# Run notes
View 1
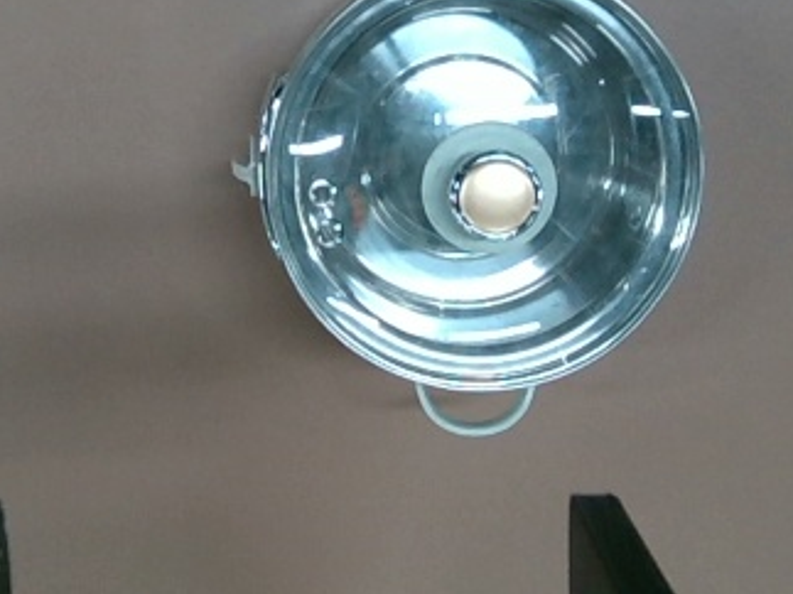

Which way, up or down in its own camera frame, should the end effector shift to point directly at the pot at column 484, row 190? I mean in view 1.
up

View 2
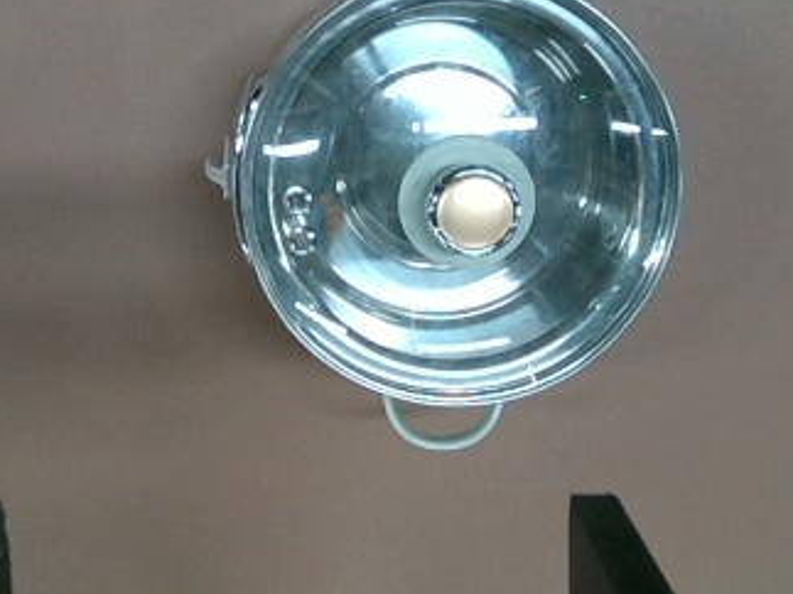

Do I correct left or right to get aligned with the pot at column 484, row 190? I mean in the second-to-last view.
right

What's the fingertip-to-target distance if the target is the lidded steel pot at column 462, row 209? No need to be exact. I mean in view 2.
32 centimeters

